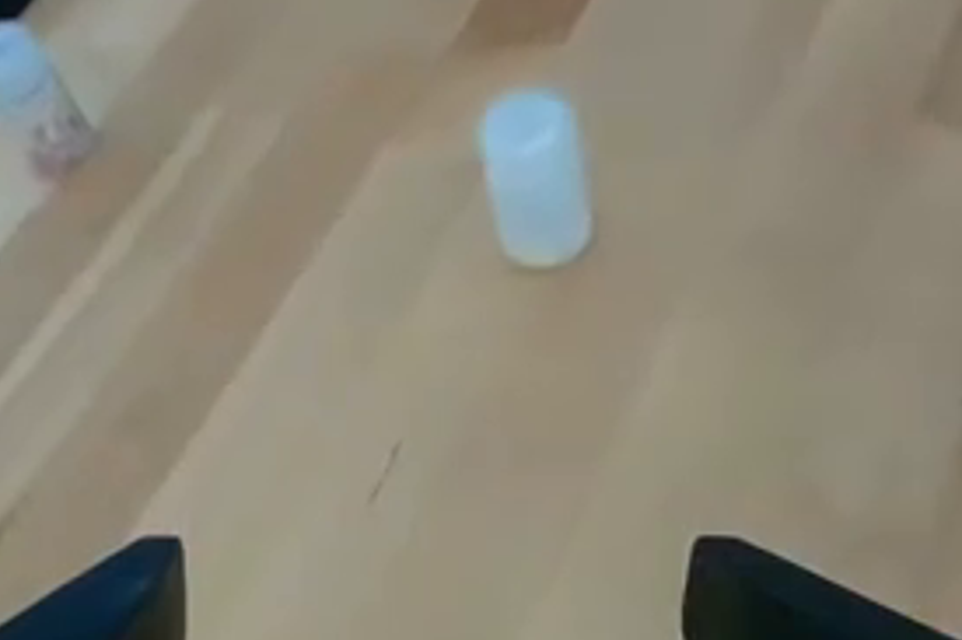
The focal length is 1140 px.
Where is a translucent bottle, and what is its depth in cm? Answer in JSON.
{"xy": [533, 145], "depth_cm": 37.0}
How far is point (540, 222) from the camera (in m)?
0.40
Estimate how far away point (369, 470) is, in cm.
38.9
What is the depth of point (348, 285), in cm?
43.7
